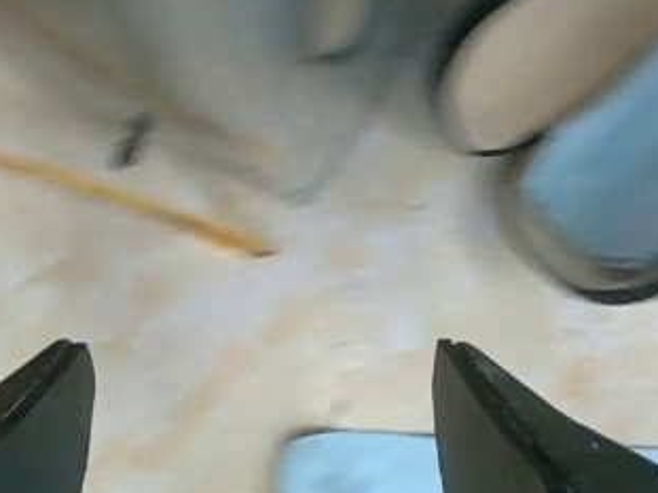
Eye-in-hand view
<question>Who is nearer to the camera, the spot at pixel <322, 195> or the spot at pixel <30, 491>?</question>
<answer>the spot at pixel <30, 491></answer>
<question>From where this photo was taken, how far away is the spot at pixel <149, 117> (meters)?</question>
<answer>0.259 meters</answer>
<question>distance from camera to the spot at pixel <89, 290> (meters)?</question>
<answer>0.267 meters</answer>
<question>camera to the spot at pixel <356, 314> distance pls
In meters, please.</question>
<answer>0.274 meters</answer>
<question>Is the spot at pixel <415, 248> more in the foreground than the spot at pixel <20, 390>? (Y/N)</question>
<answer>N</answer>
